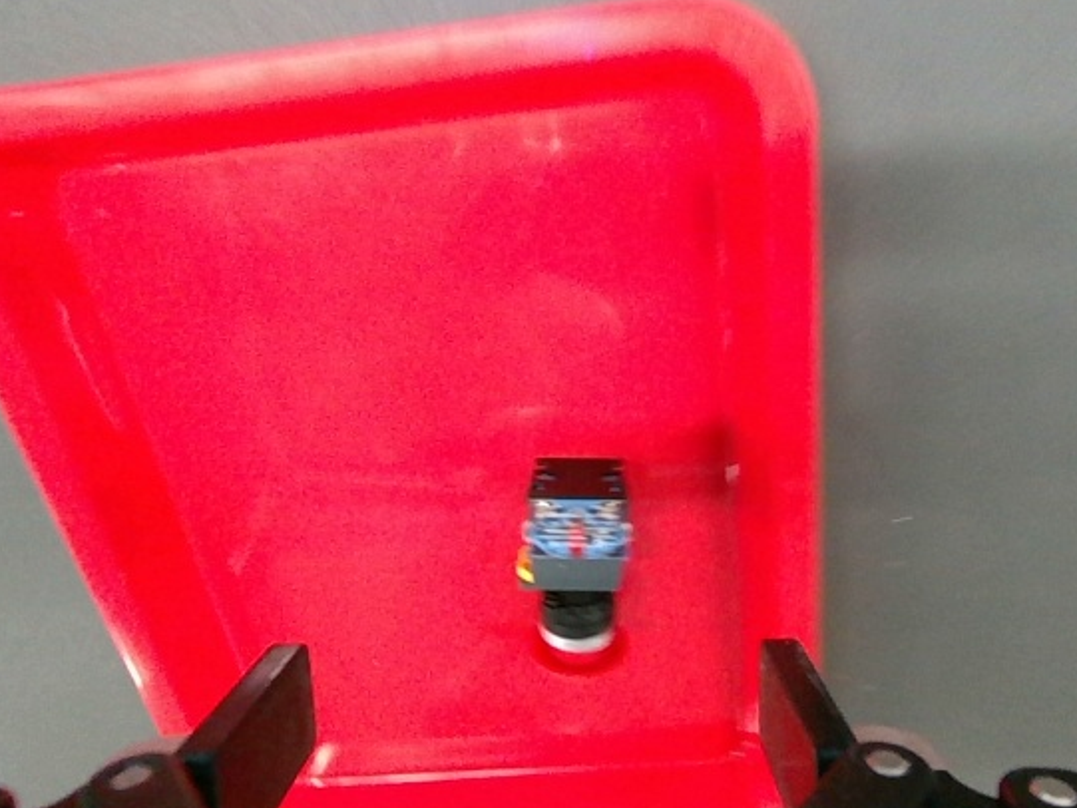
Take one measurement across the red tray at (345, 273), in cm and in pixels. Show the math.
Real size: about 26.7 cm
Edges: (24, 456), (817, 419)
Size in pixels = sqrt((817 - 24)^2 + (456 - 419)^2) = 794 px
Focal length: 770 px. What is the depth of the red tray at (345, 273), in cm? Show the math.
Distance from the camera = focal length * real size / size in pixels = 770 * 26.7 / 794 = 25.9 cm
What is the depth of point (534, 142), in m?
0.240
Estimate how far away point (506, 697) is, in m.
0.339
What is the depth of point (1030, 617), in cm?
31.5
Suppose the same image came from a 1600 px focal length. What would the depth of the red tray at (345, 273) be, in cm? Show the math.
Distance from the camera = focal length * real size / size in pixels = 1600 * 26.7 / 794 = 53.8 cm
